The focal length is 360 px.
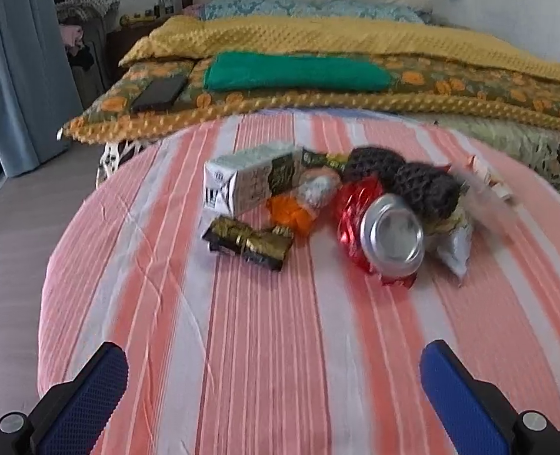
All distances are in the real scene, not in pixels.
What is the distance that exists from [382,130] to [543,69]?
3.836ft

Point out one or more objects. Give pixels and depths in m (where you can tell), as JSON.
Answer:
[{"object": "bed", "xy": [446, 78], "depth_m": 0.672}, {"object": "crushed red can", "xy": [384, 234], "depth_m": 0.274}, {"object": "black-and-gold wrapper", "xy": [249, 241], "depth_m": 0.303}, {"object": "blue curtain", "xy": [10, 2]}, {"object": "orange wrapper", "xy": [289, 213], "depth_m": 0.341}, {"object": "silver packet", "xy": [454, 245], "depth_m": 0.302}]

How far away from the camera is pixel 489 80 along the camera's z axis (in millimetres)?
701

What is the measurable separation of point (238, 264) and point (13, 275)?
3.378 ft

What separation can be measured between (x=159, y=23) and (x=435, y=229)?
90.65 inches

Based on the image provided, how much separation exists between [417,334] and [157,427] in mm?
202

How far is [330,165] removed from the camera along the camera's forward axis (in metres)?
0.418

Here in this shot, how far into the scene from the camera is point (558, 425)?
0.181 metres

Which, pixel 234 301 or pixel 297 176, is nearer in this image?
pixel 234 301

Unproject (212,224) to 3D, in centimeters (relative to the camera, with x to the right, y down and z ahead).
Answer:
(-5.7, -0.3, 30.4)

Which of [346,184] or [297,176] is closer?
[346,184]

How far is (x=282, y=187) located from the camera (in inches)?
14.97

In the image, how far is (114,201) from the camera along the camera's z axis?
393 millimetres

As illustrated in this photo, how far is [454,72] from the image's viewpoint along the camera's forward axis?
696mm

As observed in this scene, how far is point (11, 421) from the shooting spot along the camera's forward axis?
59mm

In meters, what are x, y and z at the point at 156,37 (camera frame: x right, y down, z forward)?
(-0.331, -0.521, 0.845)

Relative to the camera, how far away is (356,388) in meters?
0.224

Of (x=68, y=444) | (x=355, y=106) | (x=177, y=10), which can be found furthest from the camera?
(x=177, y=10)
